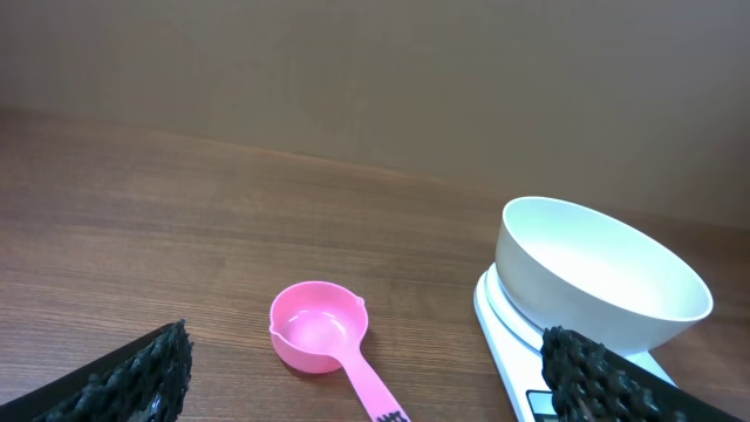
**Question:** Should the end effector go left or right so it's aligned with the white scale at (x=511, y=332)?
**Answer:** right

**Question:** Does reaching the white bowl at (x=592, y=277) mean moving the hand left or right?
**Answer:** right

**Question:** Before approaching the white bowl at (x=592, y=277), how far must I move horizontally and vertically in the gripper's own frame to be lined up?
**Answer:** 21.9 cm to the right / 15.5 cm down

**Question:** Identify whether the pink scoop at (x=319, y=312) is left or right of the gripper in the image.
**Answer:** left

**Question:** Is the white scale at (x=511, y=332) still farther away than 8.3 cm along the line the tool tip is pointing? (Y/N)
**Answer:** Y

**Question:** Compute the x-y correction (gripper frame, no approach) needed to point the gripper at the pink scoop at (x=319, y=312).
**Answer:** 4.6 cm to the left / 14.1 cm down

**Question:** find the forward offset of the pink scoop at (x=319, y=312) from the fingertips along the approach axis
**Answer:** roughly 17.6 cm

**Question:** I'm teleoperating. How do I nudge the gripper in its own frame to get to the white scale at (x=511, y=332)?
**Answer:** 11.6 cm to the right / 16.2 cm down / 17.5 cm forward

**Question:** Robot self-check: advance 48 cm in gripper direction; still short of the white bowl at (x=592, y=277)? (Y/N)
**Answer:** N

